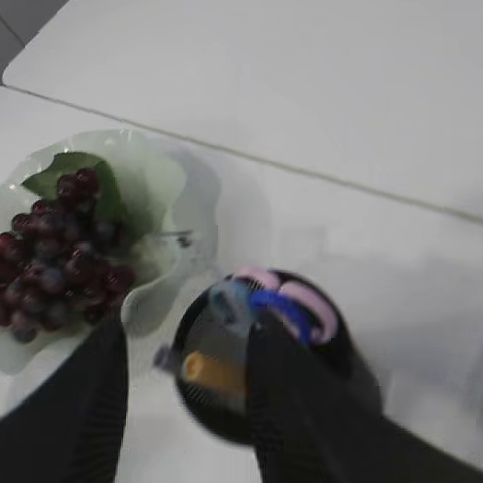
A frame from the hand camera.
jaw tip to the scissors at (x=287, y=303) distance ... 9.5 cm
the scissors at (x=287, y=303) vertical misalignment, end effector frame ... down 4.3 cm
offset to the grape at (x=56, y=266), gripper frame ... left 8.8 cm, down 10.4 cm and forward 21.7 cm
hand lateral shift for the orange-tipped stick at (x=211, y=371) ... right 1.3 cm
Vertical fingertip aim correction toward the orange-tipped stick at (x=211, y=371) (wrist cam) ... down
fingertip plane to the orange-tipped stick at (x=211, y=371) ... 6.3 cm
